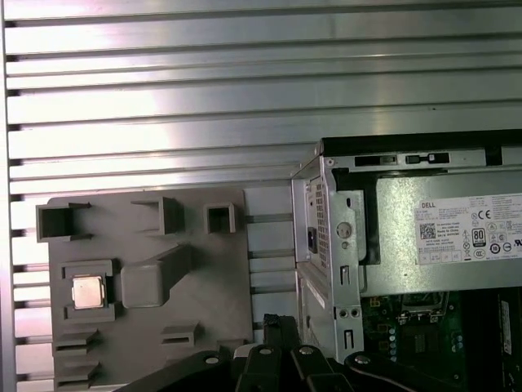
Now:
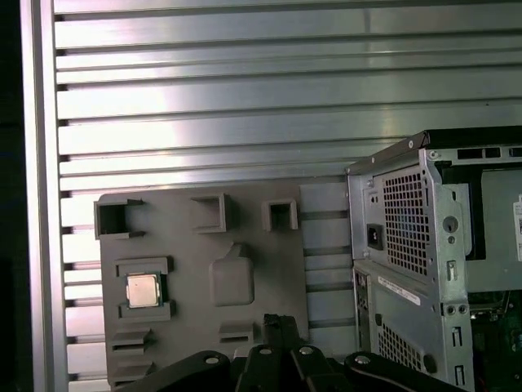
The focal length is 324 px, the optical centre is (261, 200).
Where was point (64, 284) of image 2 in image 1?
[13, 286]
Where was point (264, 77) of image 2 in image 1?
[211, 83]
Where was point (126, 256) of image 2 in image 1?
[72, 259]
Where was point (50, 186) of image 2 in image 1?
[0, 190]
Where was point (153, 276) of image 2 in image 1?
[98, 278]
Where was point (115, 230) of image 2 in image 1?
[61, 233]
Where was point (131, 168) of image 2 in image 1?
[81, 172]
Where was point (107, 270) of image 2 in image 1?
[54, 272]
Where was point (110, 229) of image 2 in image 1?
[56, 232]
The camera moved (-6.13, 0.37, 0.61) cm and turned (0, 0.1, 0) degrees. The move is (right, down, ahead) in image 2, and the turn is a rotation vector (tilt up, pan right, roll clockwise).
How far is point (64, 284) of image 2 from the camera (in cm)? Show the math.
Match in image 1: (13, 286)
Lens distortion: small
Corrected for the turn = (13, 286) rotated by (0, -0.1, 0) degrees = (12, 286)
Disparity in x = 12 − 64 = -52 px
Pixels from centre = 12 − 261 = -249 px
Depth = (focal length × move right − pixels from centre × move ahead) ÷ disparity = (324 × (-6.13) − (-249) × 0.61) ÷ (-52) = (-1986.12 − (-151.89)) ÷ (-52) = -1834.23 ÷ (-52) = 35.3 cm
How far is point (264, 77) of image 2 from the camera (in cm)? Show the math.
Match in image 1: (211, 83)
Lens distortion: small
Corrected for the turn = (211, 83) rotated by (0, -0.1, 0) degrees = (210, 83)
Disparity in x = 210 − 264 = -54 px
Pixels from centre = 210 − 261 = -51 px
Depth = (focal length × move right − pixels from centre × move ahead) ÷ disparity = (324 × (-6.13) − (-51) × 0.61) ÷ (-54) = (-1986.12 − (-31.11)) ÷ (-54) = -1955.01 ÷ (-54) = 36.2 cm
